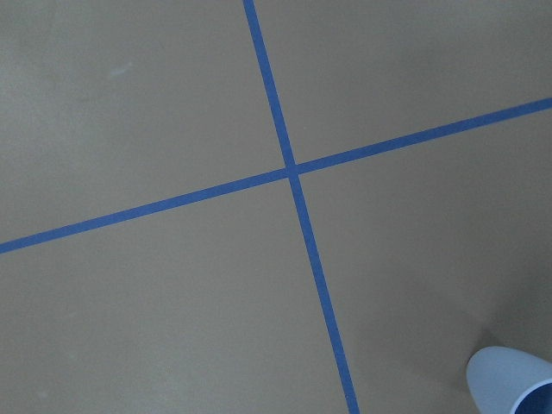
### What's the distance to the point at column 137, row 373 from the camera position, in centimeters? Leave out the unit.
40.1

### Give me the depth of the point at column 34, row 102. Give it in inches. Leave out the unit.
16.0

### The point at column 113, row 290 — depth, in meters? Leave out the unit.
0.402

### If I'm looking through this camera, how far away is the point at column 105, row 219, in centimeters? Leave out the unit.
40.2

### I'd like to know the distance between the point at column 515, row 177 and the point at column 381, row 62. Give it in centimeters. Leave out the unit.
16.6

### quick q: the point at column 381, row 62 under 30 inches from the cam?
Yep.

